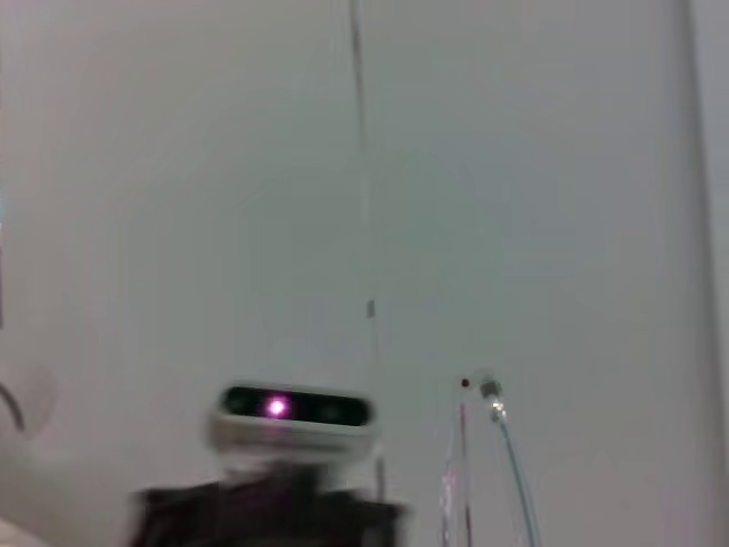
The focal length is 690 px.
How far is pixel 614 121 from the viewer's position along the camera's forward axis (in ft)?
2.43

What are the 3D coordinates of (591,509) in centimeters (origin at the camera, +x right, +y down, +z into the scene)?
(23.6, 25.3, 74.9)

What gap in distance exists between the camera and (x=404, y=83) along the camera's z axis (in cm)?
74.1

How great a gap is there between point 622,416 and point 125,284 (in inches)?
21.92

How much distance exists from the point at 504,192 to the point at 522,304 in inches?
4.91

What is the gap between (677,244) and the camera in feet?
2.45

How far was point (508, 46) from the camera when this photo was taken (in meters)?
0.73

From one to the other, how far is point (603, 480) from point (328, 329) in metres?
0.34

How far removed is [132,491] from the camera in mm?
748

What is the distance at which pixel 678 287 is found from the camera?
29.45 inches

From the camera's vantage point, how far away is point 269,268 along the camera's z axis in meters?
0.75

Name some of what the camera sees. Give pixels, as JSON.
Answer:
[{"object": "pink light", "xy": [276, 407]}]

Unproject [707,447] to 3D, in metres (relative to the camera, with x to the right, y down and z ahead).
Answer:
(0.357, 0.183, 0.742)

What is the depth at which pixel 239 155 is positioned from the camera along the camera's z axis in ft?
2.48

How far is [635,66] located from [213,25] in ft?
1.48
